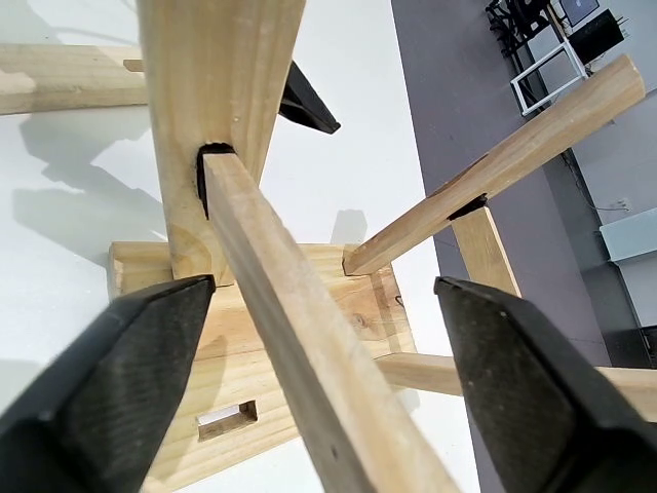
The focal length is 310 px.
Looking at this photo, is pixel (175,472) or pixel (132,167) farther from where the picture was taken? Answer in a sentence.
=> From the camera's viewpoint, the farther of pixel (175,472) and pixel (132,167) is pixel (132,167).
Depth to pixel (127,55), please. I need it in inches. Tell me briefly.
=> The photo places pixel (127,55) at a depth of 8.8in.
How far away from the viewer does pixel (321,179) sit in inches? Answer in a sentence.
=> From where the picture was taken, pixel (321,179) is about 13.1in away.
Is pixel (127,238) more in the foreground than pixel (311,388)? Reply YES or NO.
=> NO
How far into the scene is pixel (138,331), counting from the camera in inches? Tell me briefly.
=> Pixel (138,331) has a depth from the camera of 2.5in.
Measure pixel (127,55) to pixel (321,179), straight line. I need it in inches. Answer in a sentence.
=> In the real scene, pixel (127,55) and pixel (321,179) are separated by 7.3in, point to point.
